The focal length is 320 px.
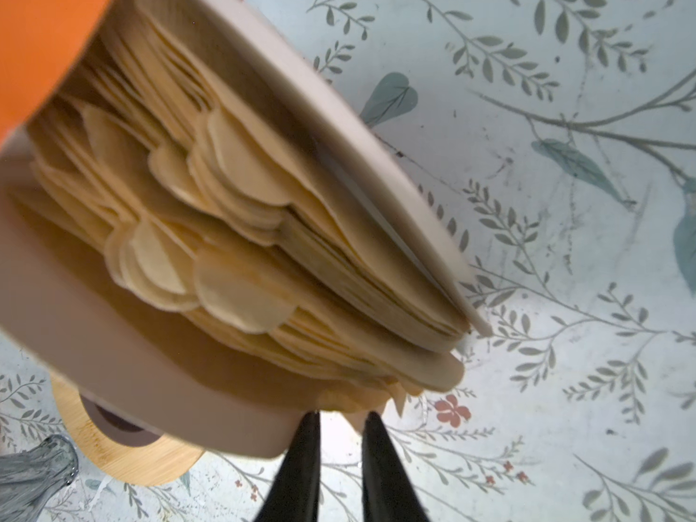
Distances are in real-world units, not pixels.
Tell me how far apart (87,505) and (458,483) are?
0.768ft

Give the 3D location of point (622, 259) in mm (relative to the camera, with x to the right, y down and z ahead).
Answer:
(108, -1, 127)

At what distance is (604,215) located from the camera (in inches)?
5.00

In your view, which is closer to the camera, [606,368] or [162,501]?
[606,368]

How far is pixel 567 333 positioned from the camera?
5.31 inches

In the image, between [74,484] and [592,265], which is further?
[74,484]

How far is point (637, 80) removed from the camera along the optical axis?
0.391 feet

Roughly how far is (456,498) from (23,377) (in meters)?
0.275

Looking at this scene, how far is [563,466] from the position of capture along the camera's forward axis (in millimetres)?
141

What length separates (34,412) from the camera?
21.2 cm

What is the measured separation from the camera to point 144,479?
161mm

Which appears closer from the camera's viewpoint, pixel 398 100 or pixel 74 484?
pixel 398 100

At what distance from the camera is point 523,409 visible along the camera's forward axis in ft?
0.466

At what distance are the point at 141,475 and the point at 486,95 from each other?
232 mm

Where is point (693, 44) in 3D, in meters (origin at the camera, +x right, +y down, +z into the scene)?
(0.125, -0.073, 0.114)

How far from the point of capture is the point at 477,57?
5.12 inches

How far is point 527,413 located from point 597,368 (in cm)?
3.3

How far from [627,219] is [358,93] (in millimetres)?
120

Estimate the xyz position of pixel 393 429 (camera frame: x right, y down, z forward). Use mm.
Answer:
(22, 75, 156)

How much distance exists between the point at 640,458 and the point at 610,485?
0.053 ft

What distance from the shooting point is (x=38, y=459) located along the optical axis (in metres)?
0.192
